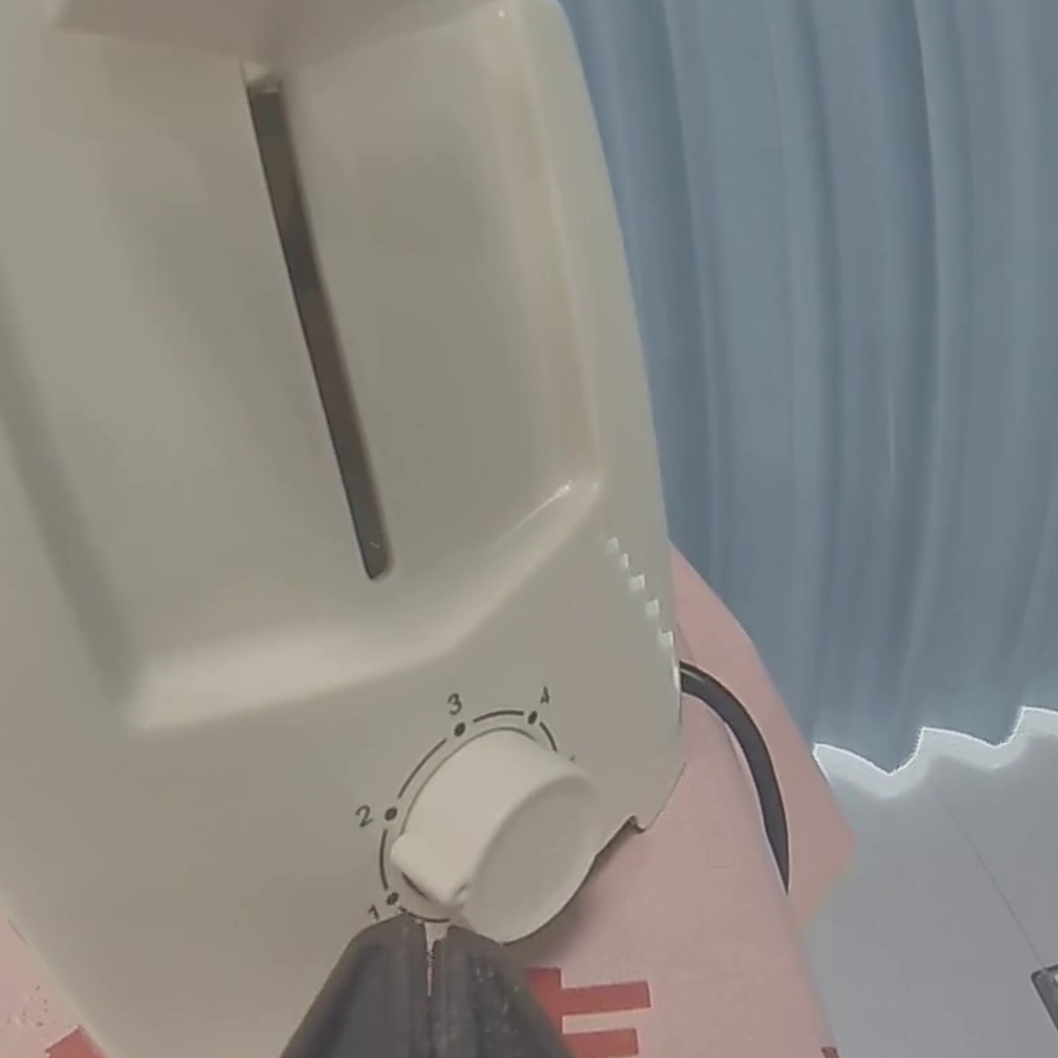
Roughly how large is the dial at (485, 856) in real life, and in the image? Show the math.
Actual size ≈ 2.8 cm
Opposite edges: (443, 919), (556, 751)
Apparent size = √((556 − 443)² + (919 − 751)²) = 202 px
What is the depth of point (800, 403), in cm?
82.0
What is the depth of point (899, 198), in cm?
69.2
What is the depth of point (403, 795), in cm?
9.2
